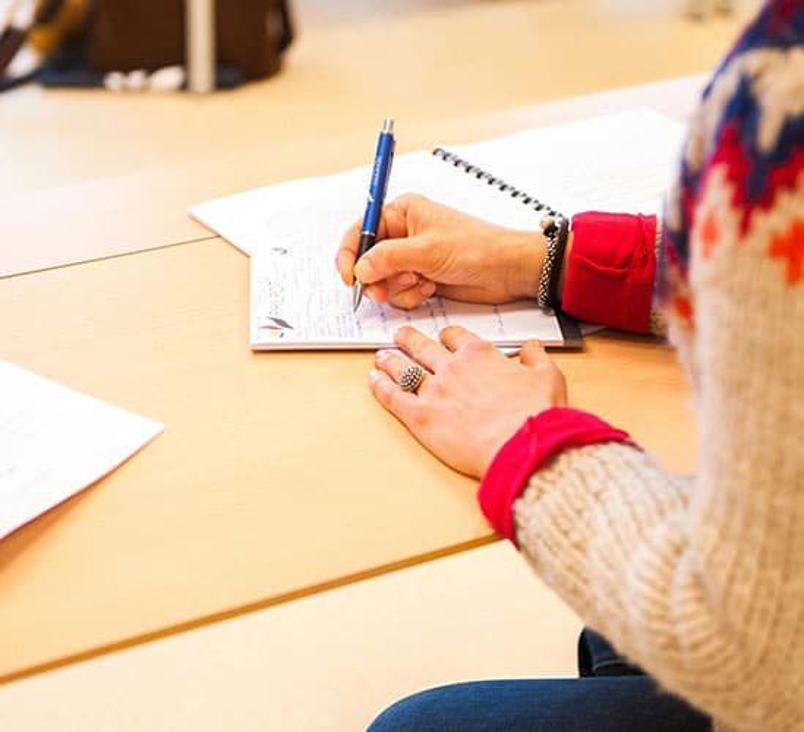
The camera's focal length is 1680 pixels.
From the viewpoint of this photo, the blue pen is 45in away.
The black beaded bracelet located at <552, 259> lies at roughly 44in from the camera.
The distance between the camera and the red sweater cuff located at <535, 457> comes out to 37in.
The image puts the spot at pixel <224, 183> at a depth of 51in.
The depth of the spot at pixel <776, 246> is 31in.
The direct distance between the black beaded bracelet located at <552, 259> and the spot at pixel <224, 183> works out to 12in.
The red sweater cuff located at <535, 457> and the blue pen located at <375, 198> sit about 11in from each other.
